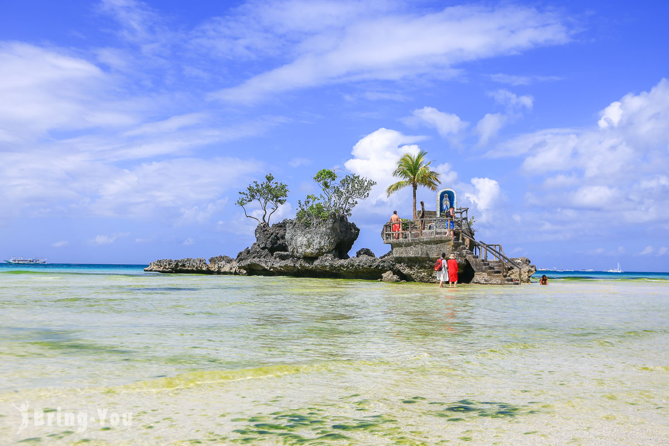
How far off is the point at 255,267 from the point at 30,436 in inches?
1565

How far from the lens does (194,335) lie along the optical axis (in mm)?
7137

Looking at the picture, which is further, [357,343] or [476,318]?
[476,318]

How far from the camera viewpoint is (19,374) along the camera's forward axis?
14.8 feet

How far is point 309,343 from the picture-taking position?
6.50 meters

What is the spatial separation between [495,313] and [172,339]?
293 inches

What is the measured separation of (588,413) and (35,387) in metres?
4.53

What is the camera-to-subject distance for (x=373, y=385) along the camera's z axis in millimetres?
4207

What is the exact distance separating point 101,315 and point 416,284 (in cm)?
1945

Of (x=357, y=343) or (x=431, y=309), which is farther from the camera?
(x=431, y=309)

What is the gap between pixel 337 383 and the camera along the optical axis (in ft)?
14.1

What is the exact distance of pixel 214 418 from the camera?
330 cm

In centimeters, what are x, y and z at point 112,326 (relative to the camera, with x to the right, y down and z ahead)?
(-383, 179, 800)

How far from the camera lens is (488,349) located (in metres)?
6.12

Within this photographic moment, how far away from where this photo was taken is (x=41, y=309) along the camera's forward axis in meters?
10.7

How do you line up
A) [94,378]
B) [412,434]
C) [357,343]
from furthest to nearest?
[357,343] > [94,378] > [412,434]

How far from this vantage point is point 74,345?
6152 millimetres

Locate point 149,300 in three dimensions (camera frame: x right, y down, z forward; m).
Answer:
(-5.51, 2.32, 13.80)

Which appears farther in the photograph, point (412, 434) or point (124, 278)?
point (124, 278)

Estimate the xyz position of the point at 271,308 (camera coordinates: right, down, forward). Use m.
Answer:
(-1.61, 2.16, 11.77)

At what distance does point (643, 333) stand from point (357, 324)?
4.86m

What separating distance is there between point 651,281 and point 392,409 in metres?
44.1

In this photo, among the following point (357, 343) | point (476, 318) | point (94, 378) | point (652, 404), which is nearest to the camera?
point (652, 404)
